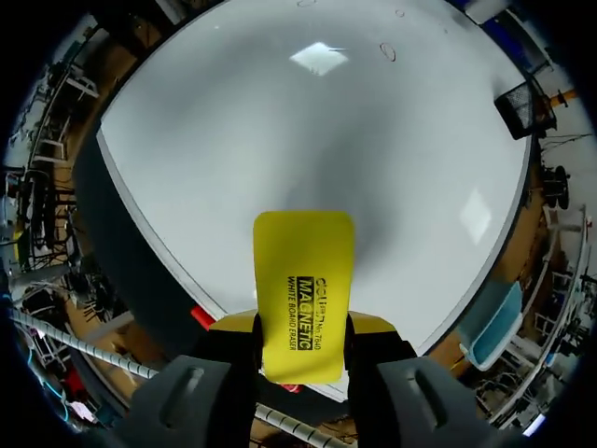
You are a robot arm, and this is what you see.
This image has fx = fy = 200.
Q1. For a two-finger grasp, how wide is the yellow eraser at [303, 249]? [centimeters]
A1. 4.3 cm.

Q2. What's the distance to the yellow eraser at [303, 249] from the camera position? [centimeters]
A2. 8.6 cm.

